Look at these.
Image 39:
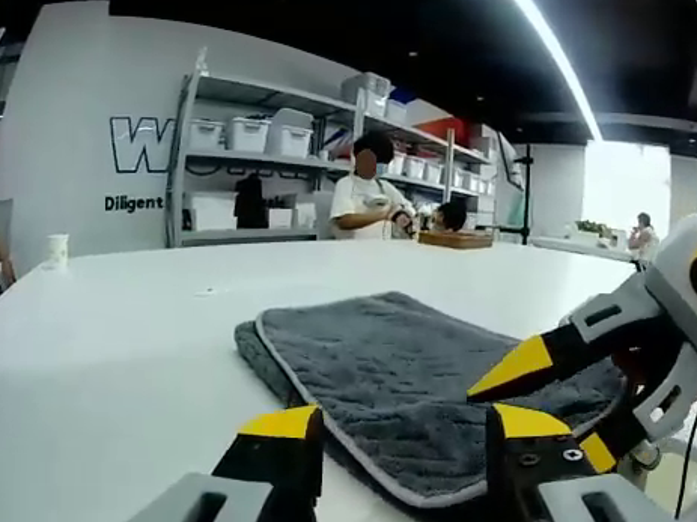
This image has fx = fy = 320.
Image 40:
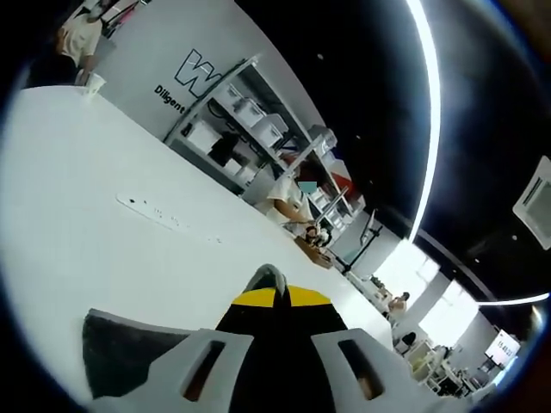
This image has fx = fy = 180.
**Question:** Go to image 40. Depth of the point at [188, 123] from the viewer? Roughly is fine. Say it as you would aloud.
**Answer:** One hundred eighty-seven centimetres.

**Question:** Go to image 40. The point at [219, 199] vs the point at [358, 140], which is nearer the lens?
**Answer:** The point at [219, 199].

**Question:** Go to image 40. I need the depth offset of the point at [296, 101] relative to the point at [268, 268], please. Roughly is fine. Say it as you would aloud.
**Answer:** Two hundred fifty-six centimetres.

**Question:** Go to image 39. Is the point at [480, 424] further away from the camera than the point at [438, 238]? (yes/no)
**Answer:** No.

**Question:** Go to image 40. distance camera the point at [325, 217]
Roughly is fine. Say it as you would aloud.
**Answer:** Three hundred seventy-six centimetres.

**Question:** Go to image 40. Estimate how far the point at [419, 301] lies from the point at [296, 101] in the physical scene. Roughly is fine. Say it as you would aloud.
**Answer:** Six hundred eleven centimetres.

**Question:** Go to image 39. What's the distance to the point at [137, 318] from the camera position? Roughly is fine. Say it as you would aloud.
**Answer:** Thirty-five centimetres.

